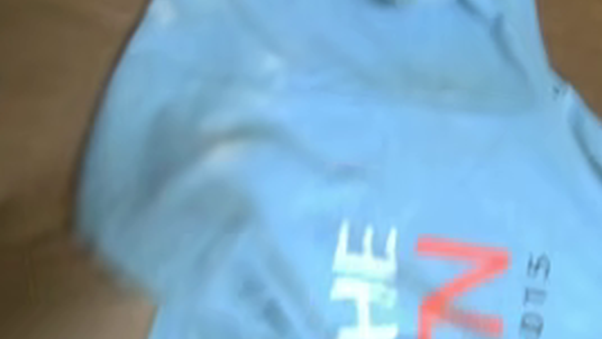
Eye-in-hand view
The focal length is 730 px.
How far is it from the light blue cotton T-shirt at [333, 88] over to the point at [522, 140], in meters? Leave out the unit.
0.110
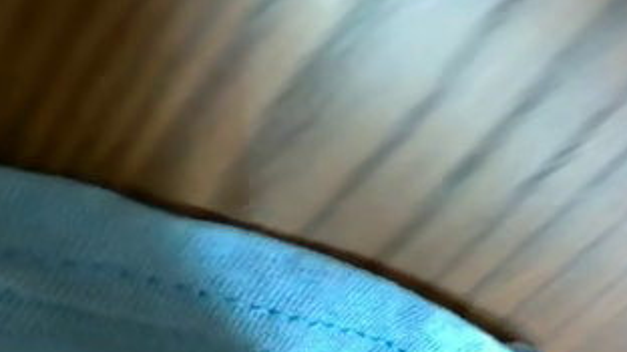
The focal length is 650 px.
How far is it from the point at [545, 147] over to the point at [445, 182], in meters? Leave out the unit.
0.012
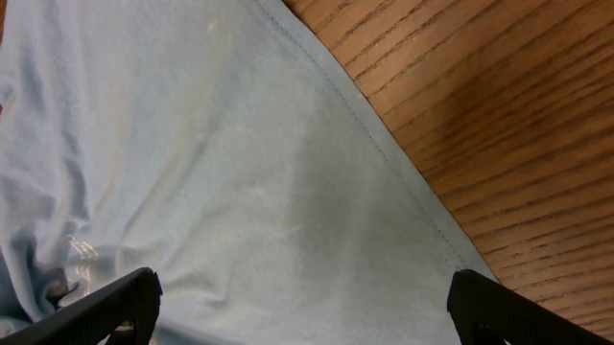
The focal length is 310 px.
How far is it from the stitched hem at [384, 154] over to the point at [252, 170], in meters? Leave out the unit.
0.077
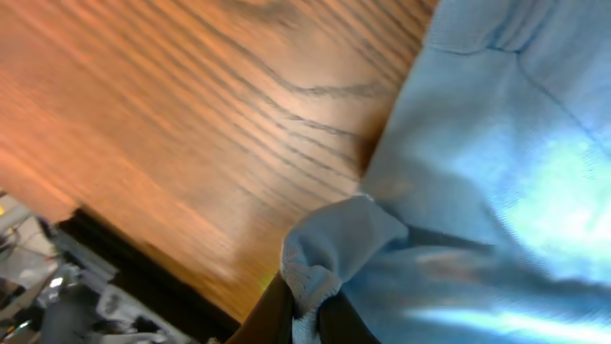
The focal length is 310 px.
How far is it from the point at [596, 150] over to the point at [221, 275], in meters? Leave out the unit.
0.194
